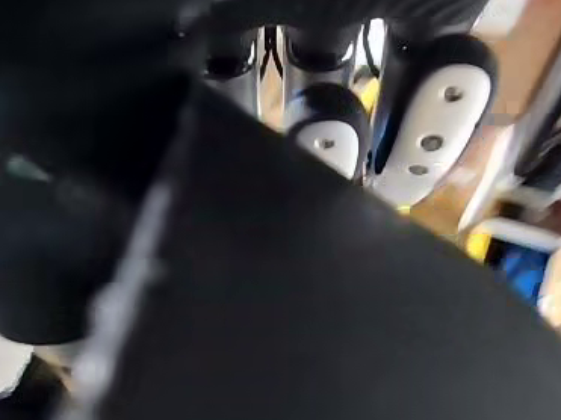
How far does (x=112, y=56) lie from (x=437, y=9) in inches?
1.71

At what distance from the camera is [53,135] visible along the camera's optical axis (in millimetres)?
50

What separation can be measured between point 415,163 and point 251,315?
0.065m

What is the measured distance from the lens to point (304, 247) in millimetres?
60

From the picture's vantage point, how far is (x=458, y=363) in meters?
0.059

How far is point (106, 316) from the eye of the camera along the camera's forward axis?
51 millimetres

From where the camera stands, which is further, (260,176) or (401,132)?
(401,132)

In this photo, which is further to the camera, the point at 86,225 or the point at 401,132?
the point at 401,132

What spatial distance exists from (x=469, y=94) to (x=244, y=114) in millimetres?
48

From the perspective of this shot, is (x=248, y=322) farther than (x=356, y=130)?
No

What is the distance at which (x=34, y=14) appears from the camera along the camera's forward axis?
41mm

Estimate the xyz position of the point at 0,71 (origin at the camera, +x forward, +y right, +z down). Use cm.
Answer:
(4.4, -2.6, -1.3)

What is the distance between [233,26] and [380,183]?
0.201 ft

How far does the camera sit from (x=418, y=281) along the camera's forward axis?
0.063 metres

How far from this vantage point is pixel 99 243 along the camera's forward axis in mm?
58

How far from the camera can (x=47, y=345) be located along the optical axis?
0.226 feet

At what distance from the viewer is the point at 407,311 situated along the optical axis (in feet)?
0.197

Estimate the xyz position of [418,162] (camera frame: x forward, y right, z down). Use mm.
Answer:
(104, 31, -10)

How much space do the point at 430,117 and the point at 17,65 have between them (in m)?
0.073

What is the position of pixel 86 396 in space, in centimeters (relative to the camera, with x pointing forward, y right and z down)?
(4.6, -2.0, 2.0)
